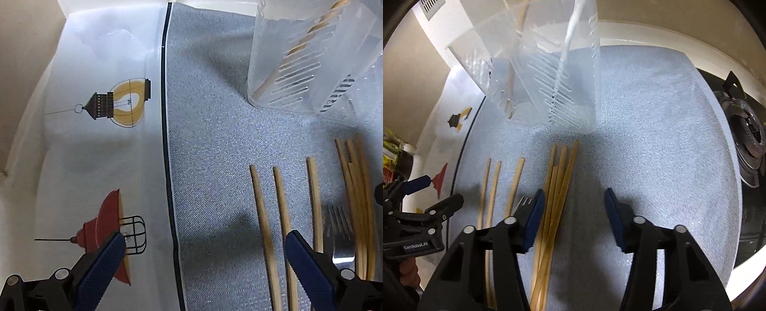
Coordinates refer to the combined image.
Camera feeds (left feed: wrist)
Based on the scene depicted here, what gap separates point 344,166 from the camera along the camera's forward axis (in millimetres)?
155

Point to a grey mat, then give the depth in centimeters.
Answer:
(222, 165), 16.6 centimeters

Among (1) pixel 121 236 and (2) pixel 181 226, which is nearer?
(1) pixel 121 236

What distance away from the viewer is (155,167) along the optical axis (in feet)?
0.55

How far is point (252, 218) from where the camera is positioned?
14.6 cm

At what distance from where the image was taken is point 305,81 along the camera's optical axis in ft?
0.46

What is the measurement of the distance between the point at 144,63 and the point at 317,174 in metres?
0.22

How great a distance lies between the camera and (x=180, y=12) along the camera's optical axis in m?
0.21

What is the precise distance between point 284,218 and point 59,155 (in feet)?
0.71

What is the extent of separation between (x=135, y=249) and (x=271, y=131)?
15.6 centimetres

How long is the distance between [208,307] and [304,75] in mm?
197

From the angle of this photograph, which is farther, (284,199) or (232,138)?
(232,138)

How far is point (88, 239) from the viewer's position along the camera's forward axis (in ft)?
0.47

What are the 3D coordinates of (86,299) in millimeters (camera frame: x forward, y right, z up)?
(59, -45, -57)

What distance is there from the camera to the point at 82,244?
0.14 meters

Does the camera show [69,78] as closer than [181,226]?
No

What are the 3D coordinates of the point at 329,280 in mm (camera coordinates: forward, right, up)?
(54, 54, -48)

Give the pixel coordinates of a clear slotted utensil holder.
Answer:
(320, 47)

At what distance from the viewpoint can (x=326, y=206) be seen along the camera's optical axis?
14.2 centimetres

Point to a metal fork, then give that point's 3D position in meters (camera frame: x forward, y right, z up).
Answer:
(342, 237), at (0.127, 0.129, -0.068)
